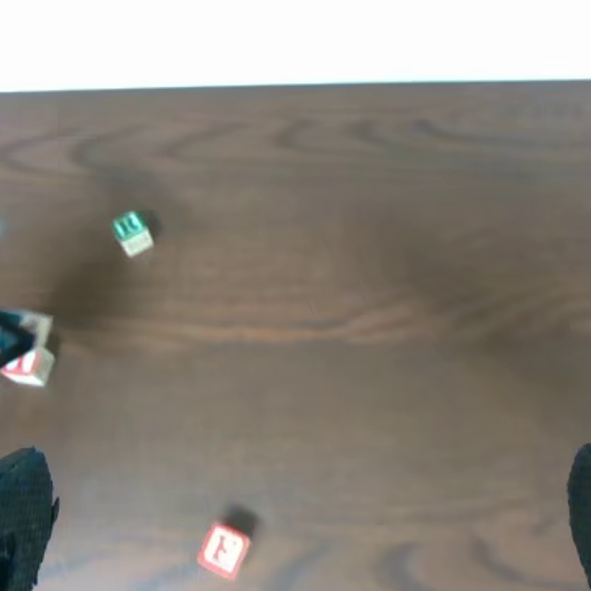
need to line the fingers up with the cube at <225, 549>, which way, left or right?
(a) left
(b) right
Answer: a
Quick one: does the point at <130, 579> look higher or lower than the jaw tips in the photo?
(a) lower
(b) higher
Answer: a
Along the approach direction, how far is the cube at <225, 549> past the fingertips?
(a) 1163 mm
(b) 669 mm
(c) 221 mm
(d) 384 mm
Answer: c
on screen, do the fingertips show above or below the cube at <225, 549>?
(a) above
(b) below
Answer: a
